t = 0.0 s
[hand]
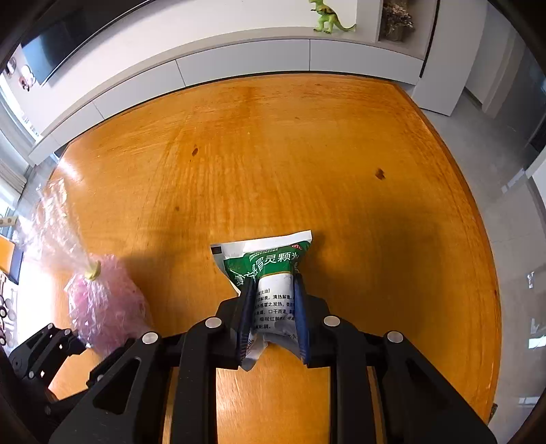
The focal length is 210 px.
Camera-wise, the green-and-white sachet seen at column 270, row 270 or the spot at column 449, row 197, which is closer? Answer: green-and-white sachet seen at column 270, row 270
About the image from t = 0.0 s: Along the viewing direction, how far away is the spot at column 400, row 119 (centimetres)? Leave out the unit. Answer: 21.4
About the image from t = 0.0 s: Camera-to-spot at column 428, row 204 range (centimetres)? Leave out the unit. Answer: 16.0
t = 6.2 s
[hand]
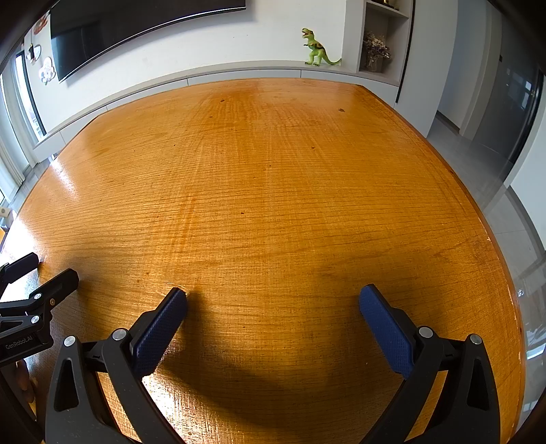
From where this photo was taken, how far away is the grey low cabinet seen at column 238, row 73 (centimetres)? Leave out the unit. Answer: 90.1
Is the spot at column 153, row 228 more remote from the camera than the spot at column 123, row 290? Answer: yes
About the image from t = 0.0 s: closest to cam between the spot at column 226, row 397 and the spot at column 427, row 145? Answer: spot at column 226, row 397
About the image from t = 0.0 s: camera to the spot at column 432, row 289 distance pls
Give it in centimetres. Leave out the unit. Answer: 12.9
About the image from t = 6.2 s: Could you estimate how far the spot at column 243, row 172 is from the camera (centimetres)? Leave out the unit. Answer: 17.9
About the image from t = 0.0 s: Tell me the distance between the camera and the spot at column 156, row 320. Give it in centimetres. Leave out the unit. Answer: 13.7
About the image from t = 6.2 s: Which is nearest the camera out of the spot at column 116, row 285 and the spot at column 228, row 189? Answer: spot at column 116, row 285
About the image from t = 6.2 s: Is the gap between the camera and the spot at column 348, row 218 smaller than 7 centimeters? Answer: no
